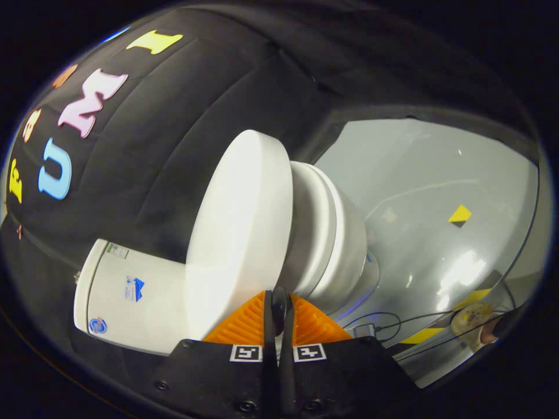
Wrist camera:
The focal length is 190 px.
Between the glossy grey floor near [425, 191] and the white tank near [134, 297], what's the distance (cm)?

about 64.7 centimeters

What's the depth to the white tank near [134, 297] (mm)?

about 262 millimeters

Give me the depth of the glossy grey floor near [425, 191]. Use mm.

about 309 millimeters

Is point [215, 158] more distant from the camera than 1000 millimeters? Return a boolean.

false

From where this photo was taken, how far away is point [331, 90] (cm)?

about 61.8 centimeters

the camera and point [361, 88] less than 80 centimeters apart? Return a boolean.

true

